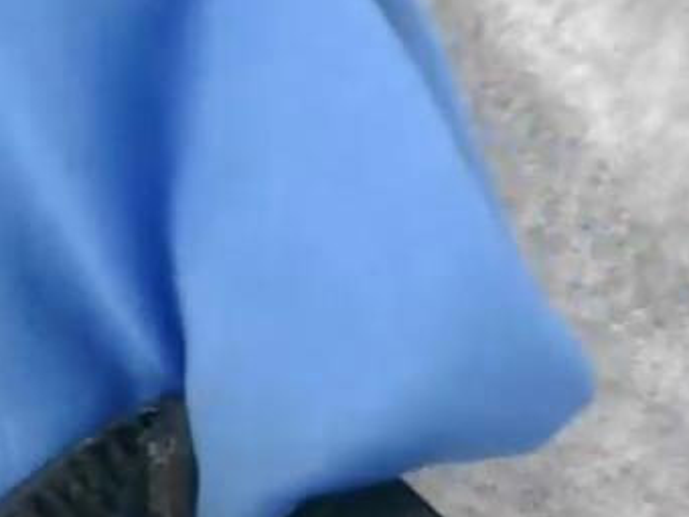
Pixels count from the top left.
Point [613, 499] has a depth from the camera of 12.8 centimeters.
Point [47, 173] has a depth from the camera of 11.8 centimeters.
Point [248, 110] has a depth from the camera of 10.9 centimeters.
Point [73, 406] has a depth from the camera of 13.3 centimeters.
